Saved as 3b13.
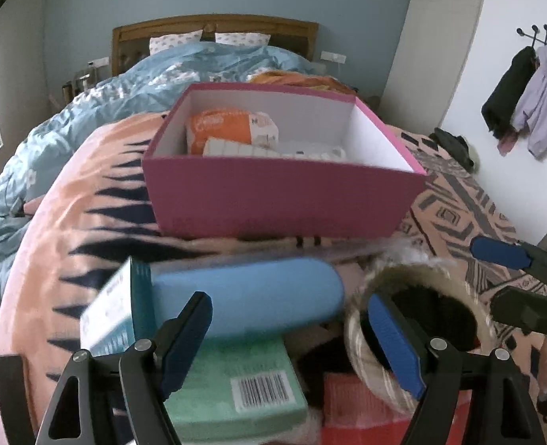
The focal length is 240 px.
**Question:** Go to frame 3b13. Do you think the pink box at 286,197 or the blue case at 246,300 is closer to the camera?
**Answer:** The blue case sits closer.

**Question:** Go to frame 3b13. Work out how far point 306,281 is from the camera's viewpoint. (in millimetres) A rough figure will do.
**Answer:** 177 mm.

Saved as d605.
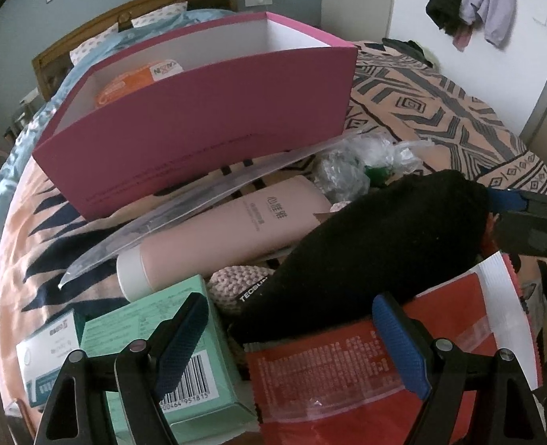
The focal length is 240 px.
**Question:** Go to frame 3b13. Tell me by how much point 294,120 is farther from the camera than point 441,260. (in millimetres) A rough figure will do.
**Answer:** 192 mm farther.

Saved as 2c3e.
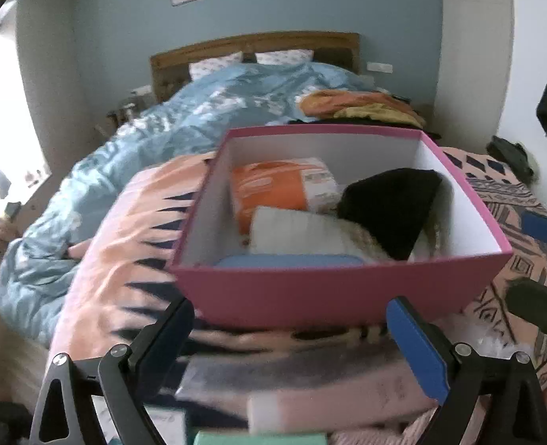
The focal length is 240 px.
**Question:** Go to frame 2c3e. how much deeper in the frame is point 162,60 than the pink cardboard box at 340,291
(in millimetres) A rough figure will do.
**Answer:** Point 162,60 is 1454 mm farther back.

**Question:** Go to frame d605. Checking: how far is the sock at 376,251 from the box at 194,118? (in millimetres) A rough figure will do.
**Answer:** Somewhere around 161 mm.

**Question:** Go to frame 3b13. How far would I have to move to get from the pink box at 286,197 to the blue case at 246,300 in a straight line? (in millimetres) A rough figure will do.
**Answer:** Roughly 113 mm in a straight line.

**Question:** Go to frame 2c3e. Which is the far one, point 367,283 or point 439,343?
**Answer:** I think point 367,283.

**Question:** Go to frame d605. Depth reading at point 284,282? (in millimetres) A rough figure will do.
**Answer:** The camera is 120 mm from point 284,282.

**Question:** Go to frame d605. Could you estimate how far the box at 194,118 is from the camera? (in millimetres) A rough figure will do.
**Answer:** The box at 194,118 sits about 173 mm away.

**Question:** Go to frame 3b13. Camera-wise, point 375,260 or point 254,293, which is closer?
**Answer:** That's point 254,293.

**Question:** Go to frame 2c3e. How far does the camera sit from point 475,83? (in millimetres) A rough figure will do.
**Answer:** Looks like 1168 mm.

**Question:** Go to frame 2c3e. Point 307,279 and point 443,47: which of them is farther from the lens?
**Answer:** Point 443,47 is deeper.

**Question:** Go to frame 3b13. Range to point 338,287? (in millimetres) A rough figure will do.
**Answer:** Somewhere near 178 mm.

